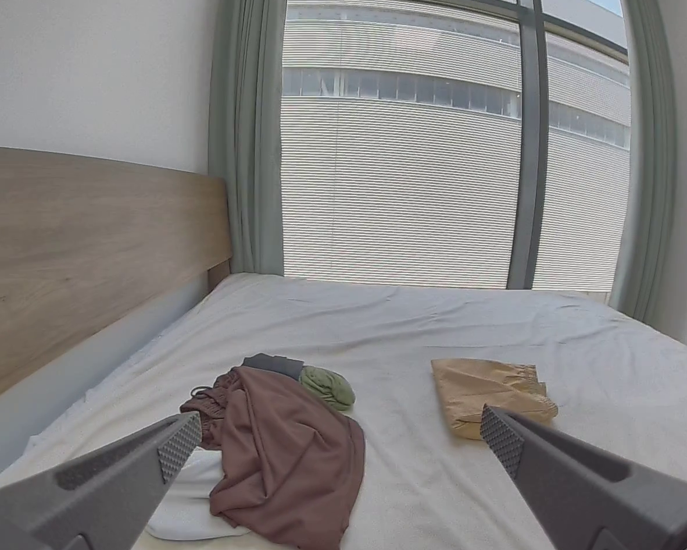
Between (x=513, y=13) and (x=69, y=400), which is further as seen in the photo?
(x=513, y=13)

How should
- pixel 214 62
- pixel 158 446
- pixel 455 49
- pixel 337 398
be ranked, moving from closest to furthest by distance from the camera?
pixel 158 446, pixel 337 398, pixel 214 62, pixel 455 49

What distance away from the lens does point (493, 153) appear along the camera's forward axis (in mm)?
1532

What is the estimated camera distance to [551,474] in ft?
0.181

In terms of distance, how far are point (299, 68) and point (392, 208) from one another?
914mm

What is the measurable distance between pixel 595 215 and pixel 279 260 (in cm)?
190.2

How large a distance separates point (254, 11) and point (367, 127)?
2.676ft

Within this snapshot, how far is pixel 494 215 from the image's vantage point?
5.272 ft

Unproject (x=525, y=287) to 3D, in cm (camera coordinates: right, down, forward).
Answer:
(104.1, 7.8, 157.1)

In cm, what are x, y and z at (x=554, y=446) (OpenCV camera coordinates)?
(5.3, 4.3, 6.1)

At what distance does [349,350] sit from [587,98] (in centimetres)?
209.7

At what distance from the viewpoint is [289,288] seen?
1302 mm

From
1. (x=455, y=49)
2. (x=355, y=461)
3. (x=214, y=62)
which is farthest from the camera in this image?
(x=455, y=49)

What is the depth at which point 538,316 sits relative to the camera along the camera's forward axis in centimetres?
112.3

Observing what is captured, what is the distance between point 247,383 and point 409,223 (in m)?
1.294

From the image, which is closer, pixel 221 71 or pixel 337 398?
pixel 337 398

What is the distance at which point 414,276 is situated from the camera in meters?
1.651

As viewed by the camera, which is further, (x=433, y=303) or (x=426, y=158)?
(x=426, y=158)

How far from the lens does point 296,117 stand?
1.451 meters

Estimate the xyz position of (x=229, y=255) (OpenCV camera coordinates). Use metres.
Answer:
(-0.558, -0.093, 1.413)

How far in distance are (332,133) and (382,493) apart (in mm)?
1520

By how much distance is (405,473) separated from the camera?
16.78 inches

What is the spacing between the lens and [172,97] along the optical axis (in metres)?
0.907
